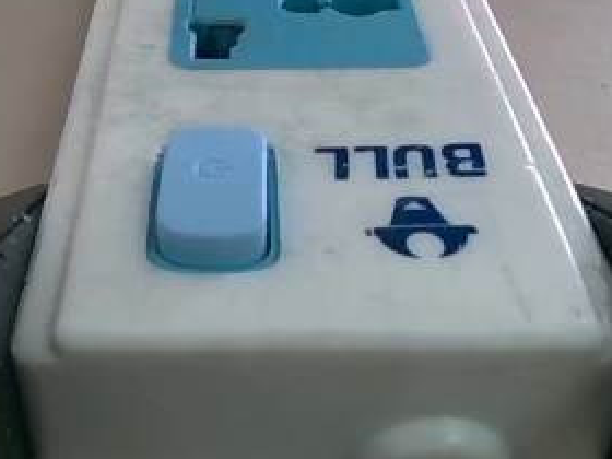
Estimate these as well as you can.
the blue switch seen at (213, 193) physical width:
1 cm
